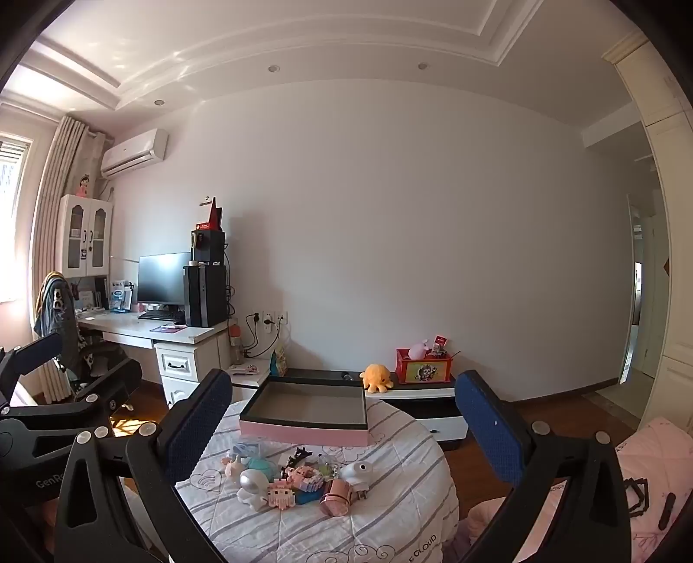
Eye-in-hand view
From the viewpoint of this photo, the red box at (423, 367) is 1.5 m away.
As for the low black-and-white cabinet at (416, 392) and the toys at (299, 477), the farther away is the low black-and-white cabinet.
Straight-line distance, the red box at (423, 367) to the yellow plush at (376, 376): 0.3 m.
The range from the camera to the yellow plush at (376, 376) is 1.4 m.
